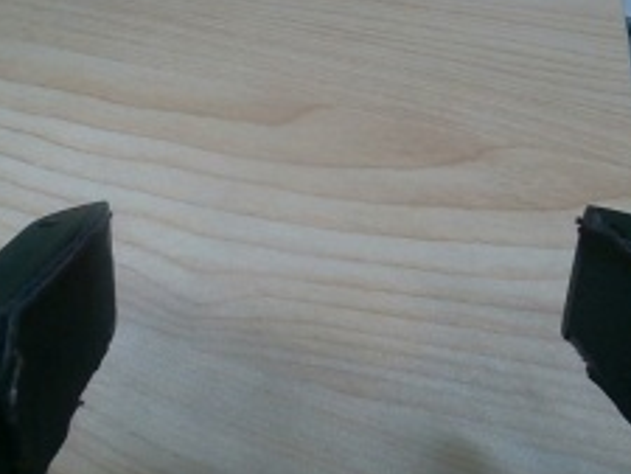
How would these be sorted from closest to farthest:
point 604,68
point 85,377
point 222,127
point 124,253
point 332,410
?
point 85,377
point 332,410
point 124,253
point 222,127
point 604,68

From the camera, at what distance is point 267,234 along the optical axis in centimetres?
15.0

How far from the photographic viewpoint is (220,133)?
0.17m

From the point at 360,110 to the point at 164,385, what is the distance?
0.326 feet

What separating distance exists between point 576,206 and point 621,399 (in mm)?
84

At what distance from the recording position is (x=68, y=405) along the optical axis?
7.9cm

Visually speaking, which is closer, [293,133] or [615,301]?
[615,301]

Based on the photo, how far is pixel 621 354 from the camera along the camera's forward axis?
0.09 m

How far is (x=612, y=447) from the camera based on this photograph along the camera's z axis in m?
0.12

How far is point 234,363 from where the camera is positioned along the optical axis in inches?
5.05

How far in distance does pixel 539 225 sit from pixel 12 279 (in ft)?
0.42

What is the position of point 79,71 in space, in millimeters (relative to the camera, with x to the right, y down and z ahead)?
(-74, -52, 186)

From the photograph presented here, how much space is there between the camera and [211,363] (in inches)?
5.04

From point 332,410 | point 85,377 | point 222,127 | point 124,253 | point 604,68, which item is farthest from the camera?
point 604,68

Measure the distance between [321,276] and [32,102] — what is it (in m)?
0.10

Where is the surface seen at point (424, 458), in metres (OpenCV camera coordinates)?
(0.021, 0.042, 0.119)

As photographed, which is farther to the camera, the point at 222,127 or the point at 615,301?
the point at 222,127

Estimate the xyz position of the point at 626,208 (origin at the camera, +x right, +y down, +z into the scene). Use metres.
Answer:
(0.081, -0.007, 0.163)

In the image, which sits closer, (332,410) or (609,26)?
(332,410)

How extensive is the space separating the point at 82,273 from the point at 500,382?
89mm

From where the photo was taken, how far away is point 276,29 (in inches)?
8.08

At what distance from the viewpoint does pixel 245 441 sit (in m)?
0.12

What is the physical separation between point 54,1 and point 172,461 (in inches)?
6.75
